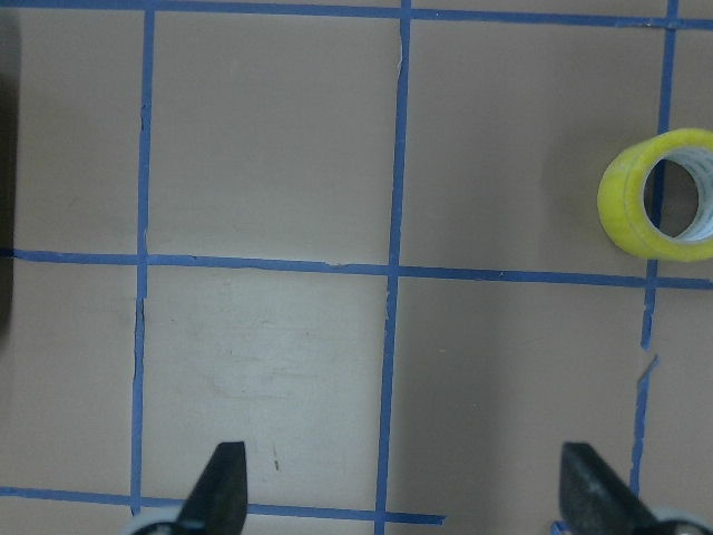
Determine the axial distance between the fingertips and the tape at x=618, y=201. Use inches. 11.6
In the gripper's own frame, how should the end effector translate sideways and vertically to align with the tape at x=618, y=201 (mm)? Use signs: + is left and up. (-207, 83)
